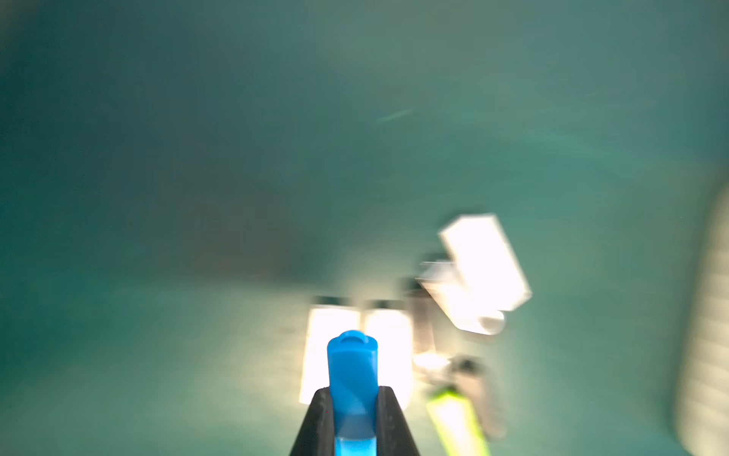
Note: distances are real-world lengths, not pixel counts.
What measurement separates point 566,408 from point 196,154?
28.7cm

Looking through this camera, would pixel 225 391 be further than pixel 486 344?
No

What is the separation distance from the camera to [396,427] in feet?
0.228

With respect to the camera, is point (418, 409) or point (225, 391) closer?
point (225, 391)

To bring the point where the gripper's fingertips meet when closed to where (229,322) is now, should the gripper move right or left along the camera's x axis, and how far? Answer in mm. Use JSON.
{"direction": "left", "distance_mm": 73}

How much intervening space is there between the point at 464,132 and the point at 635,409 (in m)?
0.245

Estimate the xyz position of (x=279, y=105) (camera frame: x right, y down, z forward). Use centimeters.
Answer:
(-4.1, -6.2, 12.8)

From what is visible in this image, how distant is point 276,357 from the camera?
14.8cm

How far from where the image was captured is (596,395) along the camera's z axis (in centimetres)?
19.0

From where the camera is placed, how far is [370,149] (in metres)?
0.138

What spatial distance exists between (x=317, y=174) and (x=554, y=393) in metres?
0.218

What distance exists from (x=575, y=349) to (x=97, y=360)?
296 millimetres

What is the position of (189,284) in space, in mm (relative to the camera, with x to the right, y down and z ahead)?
(-91, 24, 135)

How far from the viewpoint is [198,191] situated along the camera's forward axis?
0.129 metres

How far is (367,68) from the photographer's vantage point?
0.431ft

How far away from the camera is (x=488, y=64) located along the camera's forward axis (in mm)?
140

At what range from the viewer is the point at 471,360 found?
168 mm

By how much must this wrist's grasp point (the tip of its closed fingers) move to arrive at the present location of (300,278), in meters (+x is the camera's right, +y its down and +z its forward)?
(-0.035, -0.028, 0.048)

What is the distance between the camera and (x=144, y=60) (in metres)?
0.117

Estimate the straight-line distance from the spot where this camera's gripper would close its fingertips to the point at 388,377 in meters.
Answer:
0.071

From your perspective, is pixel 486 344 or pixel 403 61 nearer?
pixel 403 61

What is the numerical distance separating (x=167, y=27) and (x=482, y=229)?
18.6 cm

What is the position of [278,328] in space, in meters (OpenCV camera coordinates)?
(-0.048, 0.049, 0.146)

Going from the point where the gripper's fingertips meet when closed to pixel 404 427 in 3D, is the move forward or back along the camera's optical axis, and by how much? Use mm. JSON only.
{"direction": "back", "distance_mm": 24}

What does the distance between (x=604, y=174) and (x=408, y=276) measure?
140 millimetres
